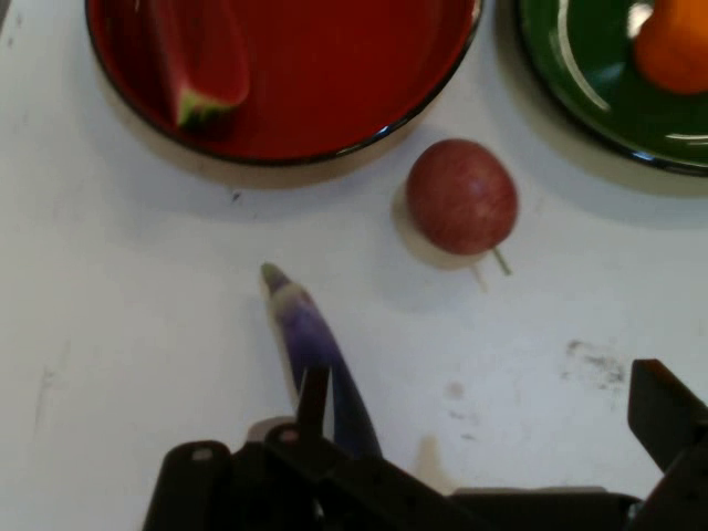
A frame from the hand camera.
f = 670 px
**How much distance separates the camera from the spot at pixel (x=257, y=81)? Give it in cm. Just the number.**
43.3

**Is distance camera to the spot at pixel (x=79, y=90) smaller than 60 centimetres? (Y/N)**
Y

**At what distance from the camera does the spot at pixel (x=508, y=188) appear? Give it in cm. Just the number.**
36.4

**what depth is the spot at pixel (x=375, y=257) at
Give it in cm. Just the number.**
40.5

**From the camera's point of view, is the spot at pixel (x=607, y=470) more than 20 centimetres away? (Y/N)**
Y

